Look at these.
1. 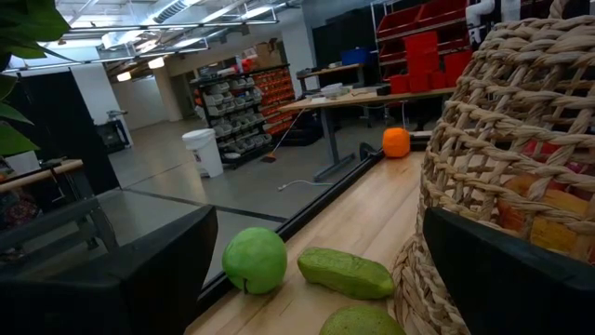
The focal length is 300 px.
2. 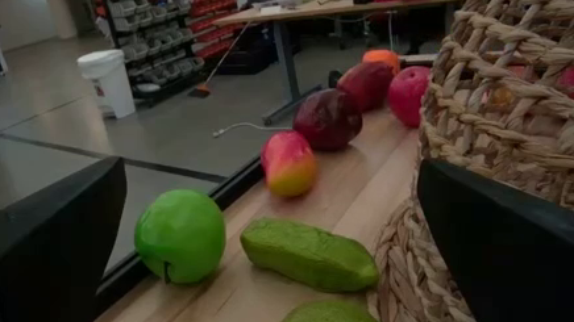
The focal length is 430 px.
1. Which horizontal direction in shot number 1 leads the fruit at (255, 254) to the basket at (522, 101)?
right
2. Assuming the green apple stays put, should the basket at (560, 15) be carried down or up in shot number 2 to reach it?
down
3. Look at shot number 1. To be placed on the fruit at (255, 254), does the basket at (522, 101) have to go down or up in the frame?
down
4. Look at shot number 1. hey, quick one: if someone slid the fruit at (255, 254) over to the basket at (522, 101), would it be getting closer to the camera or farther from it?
closer
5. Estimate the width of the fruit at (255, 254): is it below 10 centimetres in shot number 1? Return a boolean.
true
